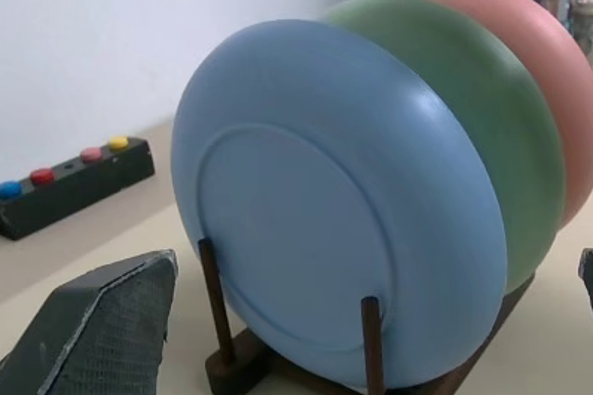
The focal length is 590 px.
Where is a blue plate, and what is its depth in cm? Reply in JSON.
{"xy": [341, 208], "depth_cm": 23.6}
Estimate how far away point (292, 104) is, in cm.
22.9
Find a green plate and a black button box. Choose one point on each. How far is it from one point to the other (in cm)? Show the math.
Green plate: pixel (486, 115), depth: about 25.5 cm
Black button box: pixel (69, 187), depth: about 57.3 cm
Offset across the image: about 32.0 cm
Depth offset = 57.3 - 25.5 = 31.8 cm
Total distance = sqrt(offset across the image^2 + depth offset^2) = sqrt(32.0^2 + 31.8^2) = 45.1 cm
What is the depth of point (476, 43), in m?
0.260
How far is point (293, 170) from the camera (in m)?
0.241
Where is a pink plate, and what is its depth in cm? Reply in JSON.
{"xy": [547, 54], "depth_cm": 30.3}
